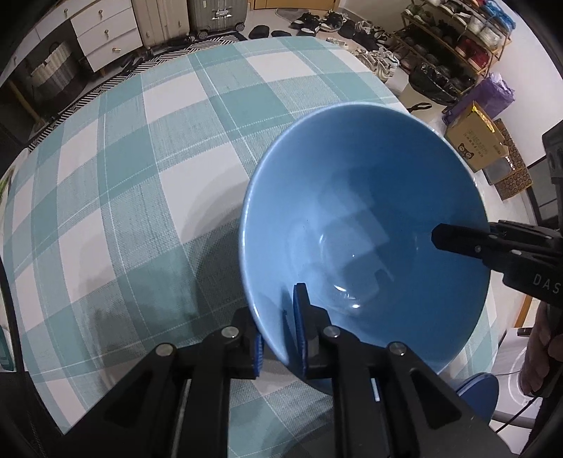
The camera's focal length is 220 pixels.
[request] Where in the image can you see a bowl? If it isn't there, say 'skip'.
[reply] (369, 211)
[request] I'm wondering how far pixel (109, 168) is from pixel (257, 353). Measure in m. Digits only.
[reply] 0.232
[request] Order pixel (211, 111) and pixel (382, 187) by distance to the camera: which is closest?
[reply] pixel (382, 187)
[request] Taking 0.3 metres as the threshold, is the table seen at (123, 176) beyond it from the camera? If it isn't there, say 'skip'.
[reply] No.
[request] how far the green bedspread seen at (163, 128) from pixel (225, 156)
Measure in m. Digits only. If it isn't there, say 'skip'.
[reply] skip
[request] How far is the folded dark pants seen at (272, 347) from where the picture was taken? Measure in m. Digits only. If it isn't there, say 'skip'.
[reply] skip
